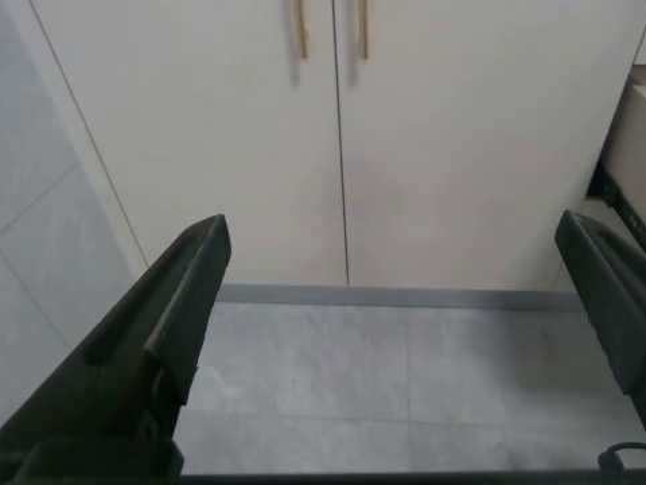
In this picture, how far from the camera is the spot at [443, 458] (inches)? Format: JSON
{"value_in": 28.6}
Please tell me the depth of the cabinet doors at [474, 135] as seen from the camera. [inches] Format: JSON
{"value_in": 25.2}
Less than 14 in between the lens and the floor at [378, 364]? Format: JSON
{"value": false}
Say how much deeper the spot at [335, 235] sits than the spot at [63, 22]. [inches] Format: JSON
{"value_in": 7.5}
